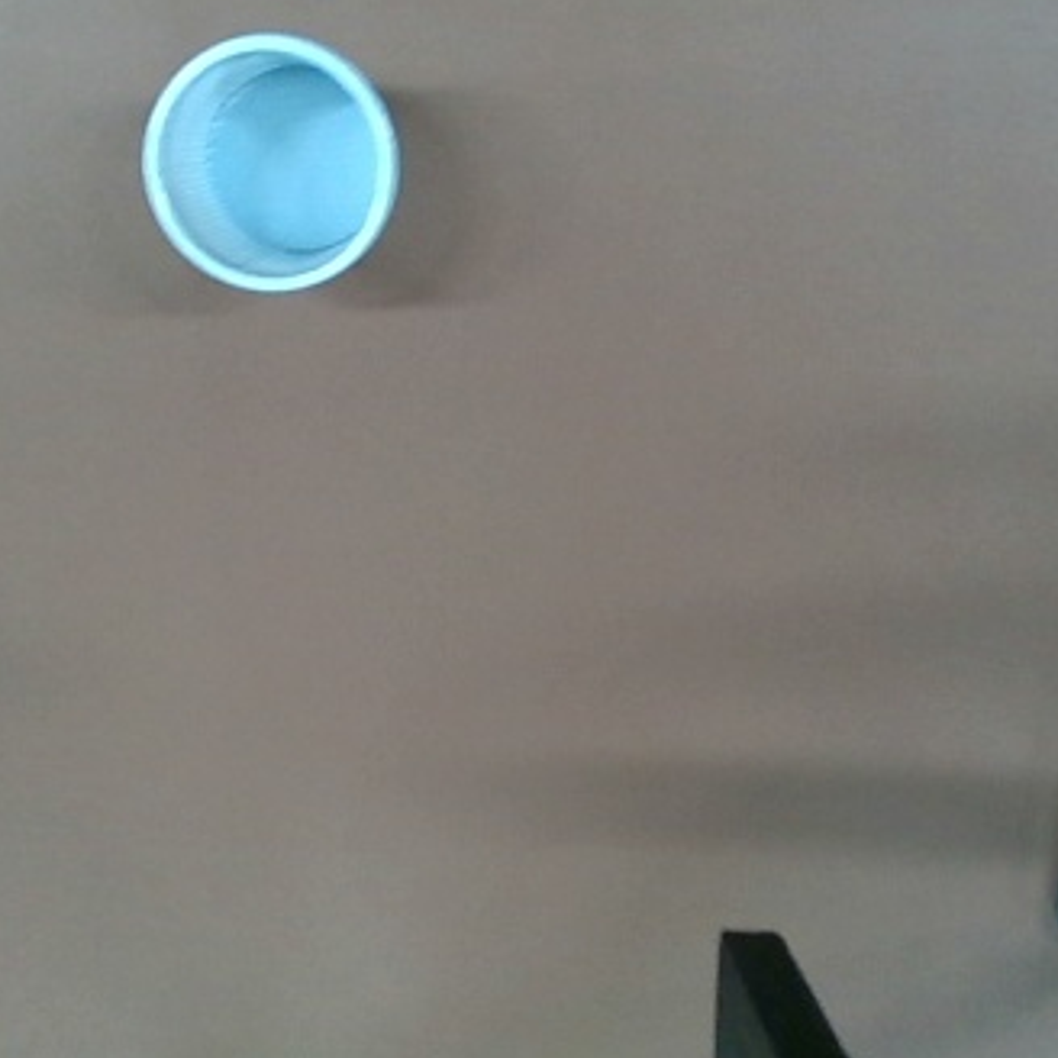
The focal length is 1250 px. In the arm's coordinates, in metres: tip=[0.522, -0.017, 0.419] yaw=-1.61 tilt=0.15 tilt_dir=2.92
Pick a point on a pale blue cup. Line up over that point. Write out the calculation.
Pale blue cup: pixel (269, 133)
Where the gripper would land: (437, 401)
Offset right in the image ~ -0.070 m
Offset up in the image ~ 0.118 m
Image right, in the arm's axes = (cos(yaw), sin(yaw)) = (cos(-1.61), sin(-1.61)) = (-0.039, -0.999)
Image up, in the arm's axes = (-sin(yaw), cos(yaw)) = (0.999, -0.039)
Move = offset right * image right + offset up * image up = -0.070 * (-0.039, -0.999) + 0.118 * (0.999, -0.039) = (0.121, 0.065) m
Target = tip + move = (0.522, -0.017) + (0.121, 0.065) = (0.643, 0.048) m
Length of the move = sqrt(0.121**2 + 0.065**2) = 0.137 m
Already lined up (within 0.02 m)? 0.137 >= 0.02, so no
